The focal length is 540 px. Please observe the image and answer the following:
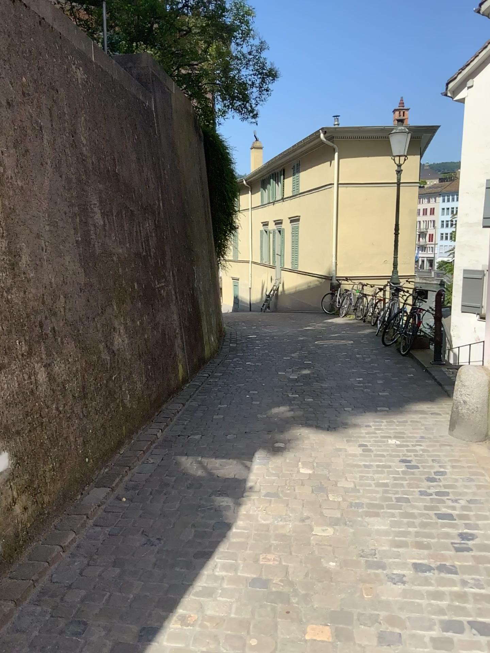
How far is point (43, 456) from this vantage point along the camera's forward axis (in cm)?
277

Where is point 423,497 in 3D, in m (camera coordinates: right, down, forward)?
(1.03, 1.00, 3.15)

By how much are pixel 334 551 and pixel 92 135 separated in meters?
3.17

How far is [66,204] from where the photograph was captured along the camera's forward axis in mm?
3371

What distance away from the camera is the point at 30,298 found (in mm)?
2822

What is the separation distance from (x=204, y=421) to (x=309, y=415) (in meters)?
0.94

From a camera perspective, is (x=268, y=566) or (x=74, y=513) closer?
(x=268, y=566)

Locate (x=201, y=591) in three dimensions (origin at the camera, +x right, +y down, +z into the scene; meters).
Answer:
(-0.19, 1.13, 2.30)

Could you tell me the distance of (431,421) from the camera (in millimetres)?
4594

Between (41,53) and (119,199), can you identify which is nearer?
(41,53)

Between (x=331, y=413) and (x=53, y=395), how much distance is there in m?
2.76

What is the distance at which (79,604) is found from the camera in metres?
2.23

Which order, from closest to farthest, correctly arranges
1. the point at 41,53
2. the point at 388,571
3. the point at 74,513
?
the point at 388,571 < the point at 74,513 < the point at 41,53

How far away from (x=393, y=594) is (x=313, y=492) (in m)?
1.02

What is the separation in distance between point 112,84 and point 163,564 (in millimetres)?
3832

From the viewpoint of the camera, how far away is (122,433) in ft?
13.4

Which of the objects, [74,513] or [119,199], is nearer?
[74,513]

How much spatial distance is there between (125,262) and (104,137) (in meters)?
0.97

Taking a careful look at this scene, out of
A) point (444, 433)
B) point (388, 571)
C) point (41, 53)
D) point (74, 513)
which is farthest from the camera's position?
point (444, 433)

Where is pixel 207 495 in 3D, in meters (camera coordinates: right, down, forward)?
(-0.24, 1.02, 3.26)

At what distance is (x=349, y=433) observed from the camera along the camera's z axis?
14.2 feet

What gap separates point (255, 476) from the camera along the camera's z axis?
3514mm

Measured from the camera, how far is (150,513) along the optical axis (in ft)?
9.97
